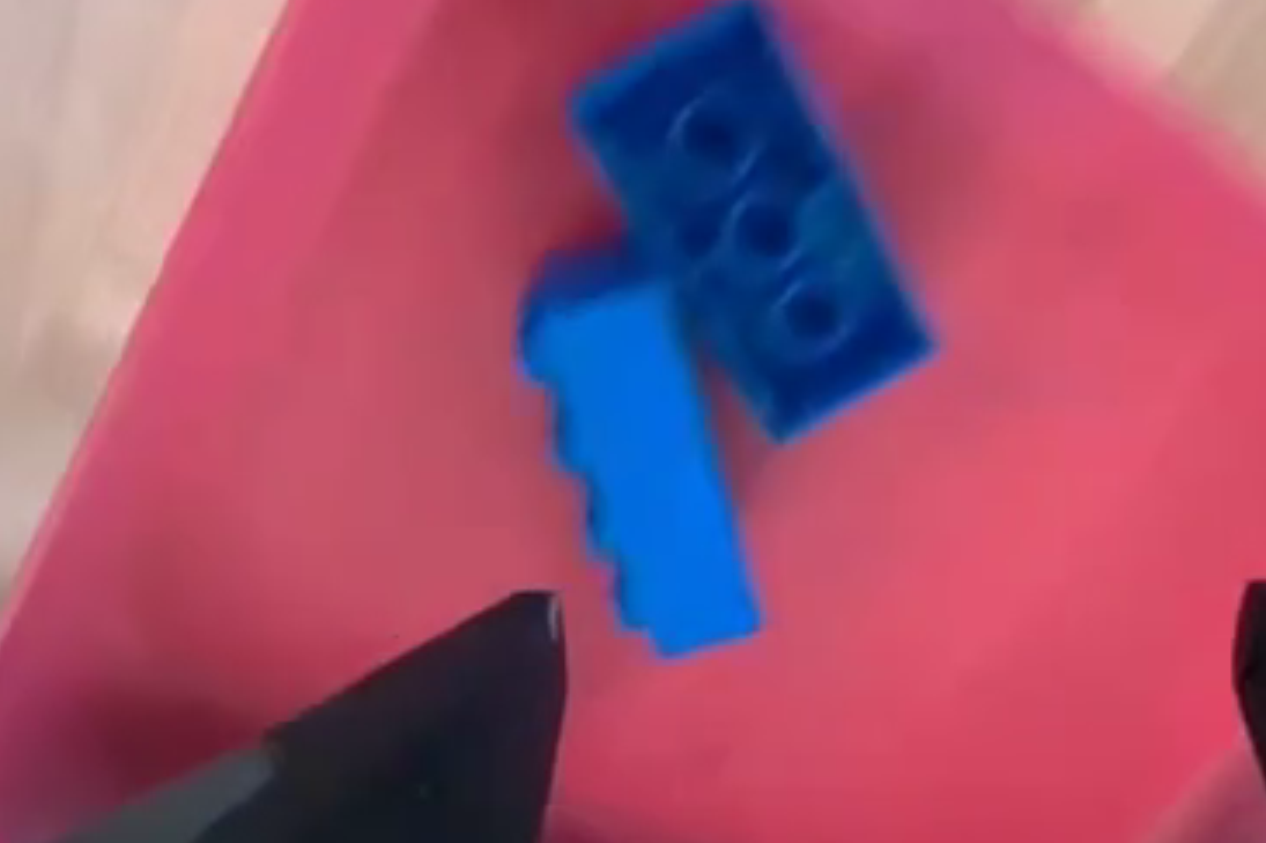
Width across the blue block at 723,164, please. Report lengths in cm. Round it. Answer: Approximately 3 centimetres
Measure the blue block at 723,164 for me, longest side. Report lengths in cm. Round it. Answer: Approximately 6 centimetres
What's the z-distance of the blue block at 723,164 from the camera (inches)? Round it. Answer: Approximately 7 inches
